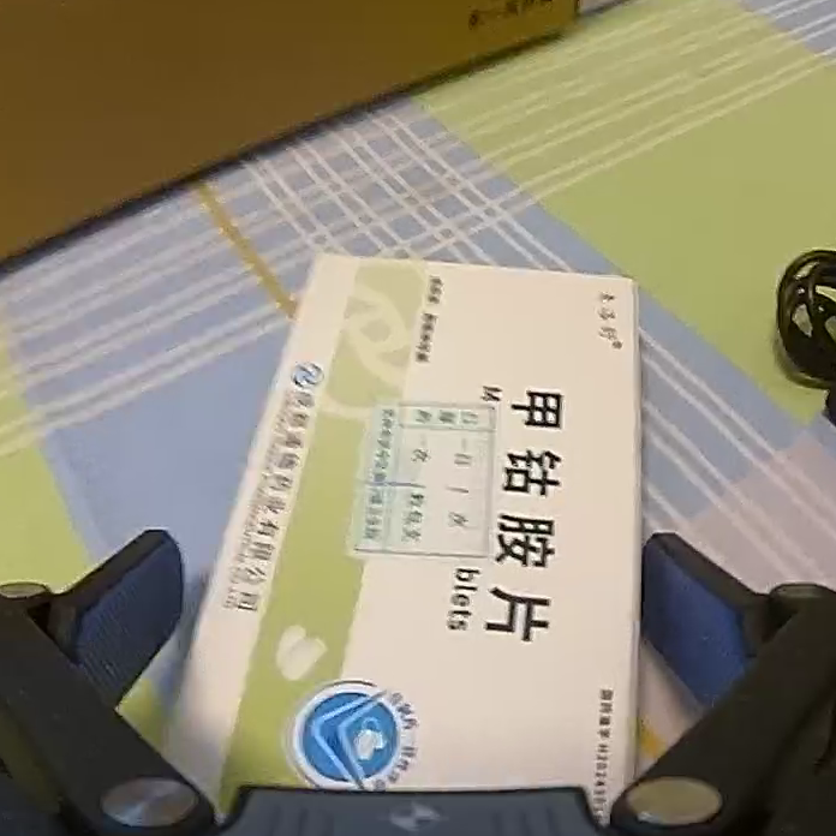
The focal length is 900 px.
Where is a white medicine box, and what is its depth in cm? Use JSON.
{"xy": [430, 525], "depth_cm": 14.3}
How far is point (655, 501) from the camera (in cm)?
18.0
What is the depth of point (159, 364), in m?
0.212
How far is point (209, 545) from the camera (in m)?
0.176
